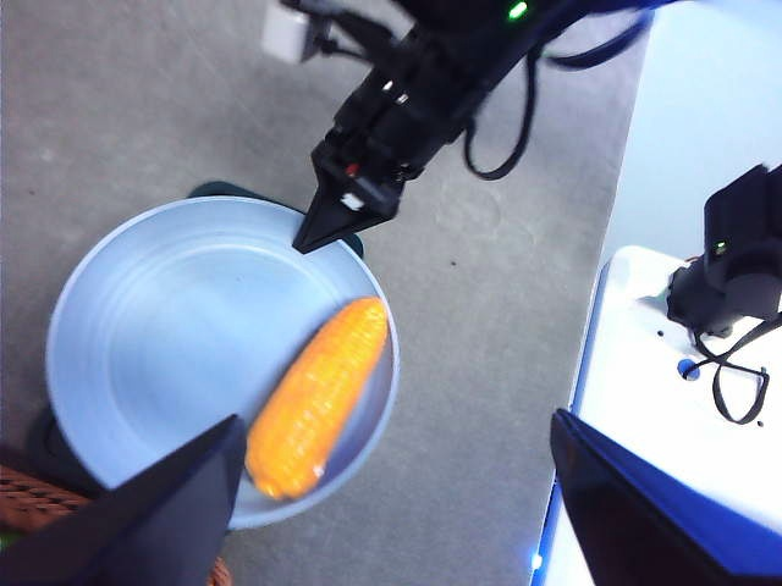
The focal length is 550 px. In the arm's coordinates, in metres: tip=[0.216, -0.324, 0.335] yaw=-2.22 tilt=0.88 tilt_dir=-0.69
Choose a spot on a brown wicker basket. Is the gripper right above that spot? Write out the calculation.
Brown wicker basket: pixel (33, 503)
Where the gripper would land: (381, 556)
Gap right in the image ≈ -0.206 m
Gap up in the image ≈ 0.022 m
Image right, in the arm's axes = (cos(yaw), sin(yaw)) = (cos(-2.22), sin(-2.22)) = (-0.605, -0.797)
Image up, in the arm's axes = (-sin(yaw), cos(yaw)) = (0.797, -0.605)
Move = gap right × image right + gap up × image up = -0.206 × (-0.605, -0.797) + 0.022 × (0.797, -0.605) = (0.142, 0.151) m
New position = tip + move = (0.216, -0.324) + (0.142, 0.151) = (0.358, -0.173) m
Length of the move = √(0.142² + 0.151²) = 0.207 m
Lined up (within 0.02 m)? 0.207 ≥ 0.02, so no
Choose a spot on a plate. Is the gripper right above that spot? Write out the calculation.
Plate: pixel (183, 318)
Where the gripper would land: (381, 556)
Gap right in the image ≈ -0.134 m
Gap up in the image ≈ 0.135 m
Image right, in the arm's axes = (cos(yaw), sin(yaw)) = (cos(-2.22), sin(-2.22)) = (-0.605, -0.797)
Image up, in the arm's axes = (-sin(yaw), cos(yaw)) = (0.797, -0.605)
Move = gap right × image right + gap up × image up = -0.134 × (-0.605, -0.797) + 0.135 × (0.797, -0.605) = (0.189, 0.025) m
New position = tip + move = (0.216, -0.324) + (0.189, 0.025) = (0.405, -0.299) m
Length of the move = √(0.189² + 0.025²) = 0.191 m
Lined up (within 0.02 m)? 0.191 ≥ 0.02, so no
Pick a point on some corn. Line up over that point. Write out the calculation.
Corn: pixel (295, 434)
Where the gripper would land: (381, 556)
Gap right in the image ≈ -0.054 m
Gap up in the image ≈ 0.058 m
Image right, in the arm's axes = (cos(yaw), sin(yaw)) = (cos(-2.22), sin(-2.22)) = (-0.605, -0.797)
Image up, in the arm's axes = (-sin(yaw), cos(yaw)) = (0.797, -0.605)
Move = gap right × image right + gap up × image up = -0.054 × (-0.605, -0.797) + 0.058 × (0.797, -0.605) = (0.079, 0.008) m
New position = tip + move = (0.216, -0.324) + (0.079, 0.008) = (0.295, -0.316) m
Length of the move = √(0.079² + 0.008²) = 0.079 m
Lined up to begin with (within 0.02 m)? 0.079 ≥ 0.02, so no
